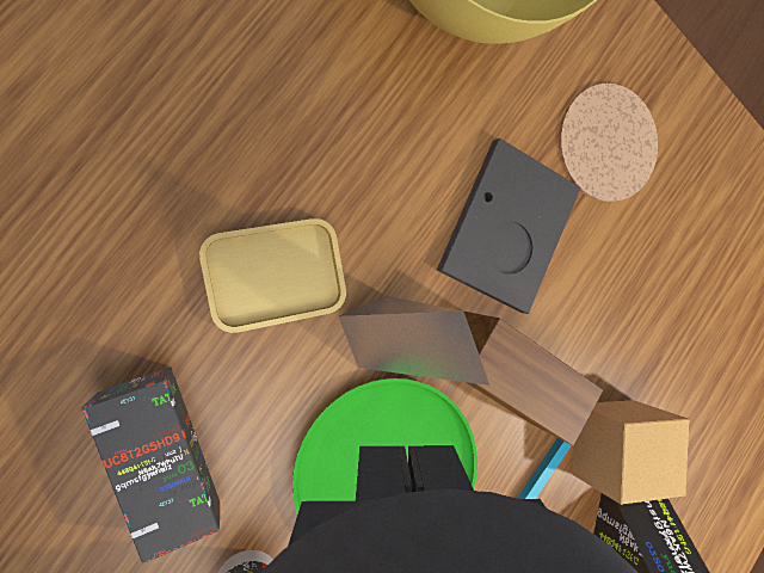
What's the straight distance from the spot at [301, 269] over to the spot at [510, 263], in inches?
~6.7 inches
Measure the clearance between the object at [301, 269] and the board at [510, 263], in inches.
~3.1 inches
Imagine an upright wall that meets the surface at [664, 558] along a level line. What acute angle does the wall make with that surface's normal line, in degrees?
~52 degrees
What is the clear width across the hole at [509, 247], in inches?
~1.7 inches
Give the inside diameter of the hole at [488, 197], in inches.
~0.3 inches
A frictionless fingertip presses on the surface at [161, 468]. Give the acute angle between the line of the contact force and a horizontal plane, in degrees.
~90 degrees
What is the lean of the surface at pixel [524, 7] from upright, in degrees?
~42 degrees
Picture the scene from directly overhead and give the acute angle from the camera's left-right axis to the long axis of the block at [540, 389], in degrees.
~33 degrees
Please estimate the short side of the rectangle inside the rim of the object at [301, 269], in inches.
~2.4 inches
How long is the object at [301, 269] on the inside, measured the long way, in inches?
~3.4 inches
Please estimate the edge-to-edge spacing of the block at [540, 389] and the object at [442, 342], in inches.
~1.1 inches
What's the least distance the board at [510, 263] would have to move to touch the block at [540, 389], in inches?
~0.8 inches
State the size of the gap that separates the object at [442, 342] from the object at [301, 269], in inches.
~0.3 inches
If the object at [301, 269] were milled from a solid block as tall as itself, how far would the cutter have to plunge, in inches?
~0.4 inches
